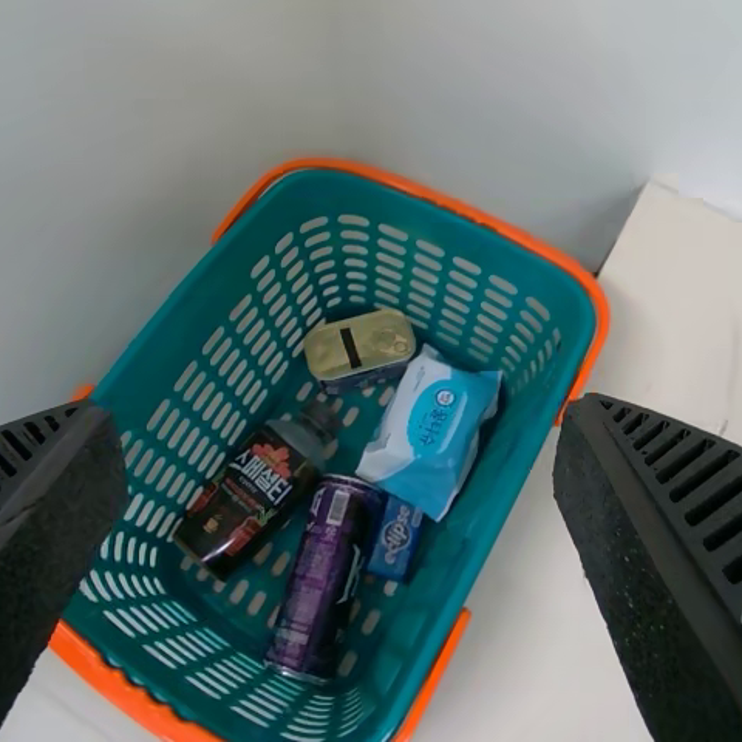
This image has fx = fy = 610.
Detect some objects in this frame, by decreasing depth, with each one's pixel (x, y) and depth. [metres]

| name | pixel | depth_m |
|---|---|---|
| gold tin can | [373, 348] | 0.559 |
| small blue box | [401, 523] | 0.516 |
| blue tissue pack | [422, 450] | 0.514 |
| dark plastic bottle | [279, 466] | 0.494 |
| purple beverage can | [313, 620] | 0.453 |
| teal plastic basket | [180, 650] | 0.399 |

